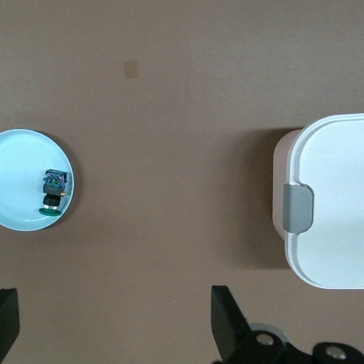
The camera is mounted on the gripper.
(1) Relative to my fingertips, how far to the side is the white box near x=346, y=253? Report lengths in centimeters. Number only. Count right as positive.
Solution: +28.7
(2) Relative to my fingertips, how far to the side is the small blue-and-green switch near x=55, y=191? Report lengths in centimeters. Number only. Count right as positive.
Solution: -13.3
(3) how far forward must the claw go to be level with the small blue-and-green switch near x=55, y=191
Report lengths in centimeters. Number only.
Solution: 40.4
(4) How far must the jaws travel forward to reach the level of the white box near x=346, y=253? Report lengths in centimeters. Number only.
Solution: 26.2
